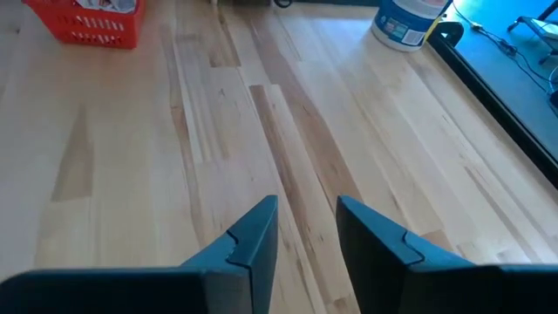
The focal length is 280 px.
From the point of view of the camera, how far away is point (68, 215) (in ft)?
0.82

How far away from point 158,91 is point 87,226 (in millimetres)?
176

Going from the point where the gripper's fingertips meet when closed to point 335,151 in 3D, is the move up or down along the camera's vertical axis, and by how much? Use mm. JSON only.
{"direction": "up", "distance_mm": 27}

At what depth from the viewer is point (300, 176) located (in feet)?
1.07

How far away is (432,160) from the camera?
0.39 metres

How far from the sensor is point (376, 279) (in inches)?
2.83

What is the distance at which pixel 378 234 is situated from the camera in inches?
2.86

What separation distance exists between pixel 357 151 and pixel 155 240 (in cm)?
25.4

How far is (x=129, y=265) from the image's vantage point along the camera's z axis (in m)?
0.24

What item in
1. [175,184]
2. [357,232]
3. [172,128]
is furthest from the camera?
[172,128]

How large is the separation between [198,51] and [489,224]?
1.474ft

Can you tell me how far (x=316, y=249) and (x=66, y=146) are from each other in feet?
0.89

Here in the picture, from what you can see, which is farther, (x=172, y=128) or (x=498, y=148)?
(x=498, y=148)

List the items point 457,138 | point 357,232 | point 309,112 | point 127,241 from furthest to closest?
1. point 457,138
2. point 309,112
3. point 127,241
4. point 357,232

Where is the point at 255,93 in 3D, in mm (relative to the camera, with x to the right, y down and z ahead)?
(-39, -87, 384)

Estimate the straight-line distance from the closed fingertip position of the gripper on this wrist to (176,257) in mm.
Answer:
191

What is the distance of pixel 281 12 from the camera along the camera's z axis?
51.2 cm

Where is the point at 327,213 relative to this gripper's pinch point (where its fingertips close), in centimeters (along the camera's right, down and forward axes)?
(3.7, 4.1, 20.0)

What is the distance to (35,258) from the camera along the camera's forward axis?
22.6 cm

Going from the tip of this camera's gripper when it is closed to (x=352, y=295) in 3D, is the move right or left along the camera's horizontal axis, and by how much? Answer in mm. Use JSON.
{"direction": "right", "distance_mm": 54}

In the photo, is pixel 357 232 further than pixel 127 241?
No

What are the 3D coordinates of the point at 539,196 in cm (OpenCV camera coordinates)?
(36.2, 5.4, 39.9)

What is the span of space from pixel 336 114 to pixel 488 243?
24.4cm

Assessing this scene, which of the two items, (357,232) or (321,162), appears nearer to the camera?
(357,232)

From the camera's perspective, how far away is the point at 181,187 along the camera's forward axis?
0.944 feet

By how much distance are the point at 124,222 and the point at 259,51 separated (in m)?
0.31

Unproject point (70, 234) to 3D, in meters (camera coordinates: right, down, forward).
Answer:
(-0.184, 0.065, 0.242)
